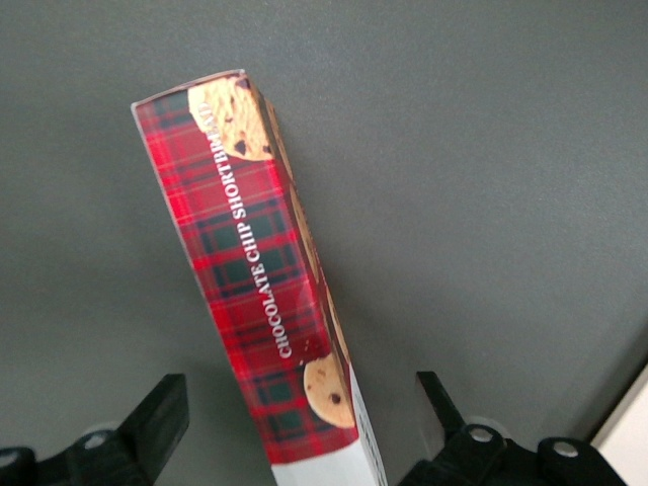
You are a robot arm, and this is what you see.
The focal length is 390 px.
**Question:** To get my fingers lined up with the red box at (x=265, y=294), which way and how far do I move sideways?
**Answer:** Left 1.0 centimeters

**Question:** I'm the arm. In my wrist camera, how far is the red box at (x=265, y=294) above or below where I'm pointing?
**Answer:** Up 4.0 centimeters

